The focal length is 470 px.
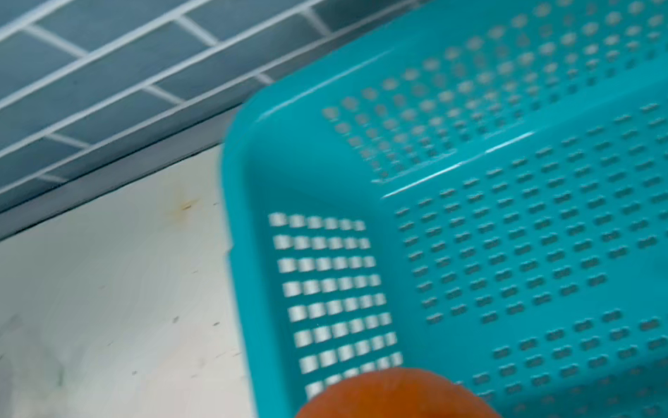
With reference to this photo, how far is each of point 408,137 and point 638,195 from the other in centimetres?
13.1

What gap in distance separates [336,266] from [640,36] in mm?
197

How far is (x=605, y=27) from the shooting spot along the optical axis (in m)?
0.218

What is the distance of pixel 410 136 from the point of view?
0.874 feet

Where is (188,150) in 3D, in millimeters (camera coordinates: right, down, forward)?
(-114, -45, 399)

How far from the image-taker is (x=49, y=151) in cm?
41.0

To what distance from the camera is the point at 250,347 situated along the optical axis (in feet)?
0.706

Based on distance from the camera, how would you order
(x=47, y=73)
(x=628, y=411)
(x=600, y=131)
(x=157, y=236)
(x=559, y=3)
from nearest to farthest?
(x=559, y=3) → (x=628, y=411) → (x=600, y=131) → (x=47, y=73) → (x=157, y=236)

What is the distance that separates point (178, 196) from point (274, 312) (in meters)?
0.202

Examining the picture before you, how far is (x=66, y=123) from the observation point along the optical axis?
1.241 ft

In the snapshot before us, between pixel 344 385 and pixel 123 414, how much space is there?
34.3cm

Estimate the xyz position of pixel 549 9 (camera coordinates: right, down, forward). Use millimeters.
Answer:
(99, -85, 203)

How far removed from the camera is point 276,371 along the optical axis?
0.209 metres

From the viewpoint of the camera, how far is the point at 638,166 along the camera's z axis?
24.9cm

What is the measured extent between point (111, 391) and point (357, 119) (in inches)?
10.87

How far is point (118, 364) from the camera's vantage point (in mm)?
384

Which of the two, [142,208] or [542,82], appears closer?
[542,82]

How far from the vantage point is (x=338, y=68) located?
0.716 ft

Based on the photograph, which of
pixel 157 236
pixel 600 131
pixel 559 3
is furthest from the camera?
pixel 157 236

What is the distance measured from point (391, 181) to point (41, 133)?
271 millimetres

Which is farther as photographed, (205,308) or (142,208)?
(142,208)

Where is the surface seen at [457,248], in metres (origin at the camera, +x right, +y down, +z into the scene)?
(0.077, 0.022, 0.285)

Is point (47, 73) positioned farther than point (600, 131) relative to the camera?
Yes
